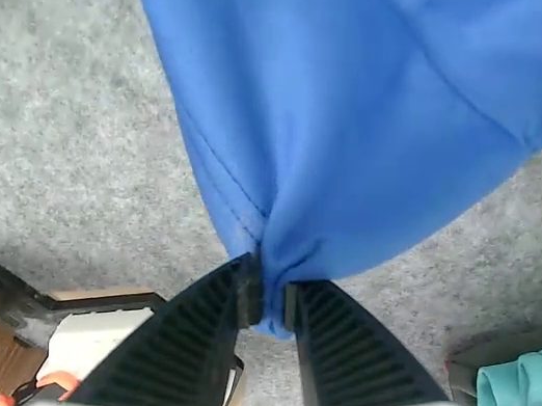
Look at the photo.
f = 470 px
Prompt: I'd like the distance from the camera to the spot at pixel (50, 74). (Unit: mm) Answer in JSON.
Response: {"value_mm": 187}

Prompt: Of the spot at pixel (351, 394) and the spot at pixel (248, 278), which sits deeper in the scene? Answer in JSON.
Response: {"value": "spot at pixel (248, 278)"}

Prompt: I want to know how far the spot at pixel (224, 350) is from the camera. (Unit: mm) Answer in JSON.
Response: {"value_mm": 105}

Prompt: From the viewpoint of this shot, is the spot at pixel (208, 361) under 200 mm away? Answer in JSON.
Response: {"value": true}

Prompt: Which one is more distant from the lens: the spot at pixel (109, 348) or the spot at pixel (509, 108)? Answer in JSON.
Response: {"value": "spot at pixel (109, 348)"}

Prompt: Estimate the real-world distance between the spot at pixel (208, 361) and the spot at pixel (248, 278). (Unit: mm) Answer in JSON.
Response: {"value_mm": 33}

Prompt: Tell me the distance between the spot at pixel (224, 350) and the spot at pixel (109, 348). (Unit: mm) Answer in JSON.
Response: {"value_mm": 169}

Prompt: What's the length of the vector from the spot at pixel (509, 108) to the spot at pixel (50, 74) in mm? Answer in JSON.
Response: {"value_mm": 170}

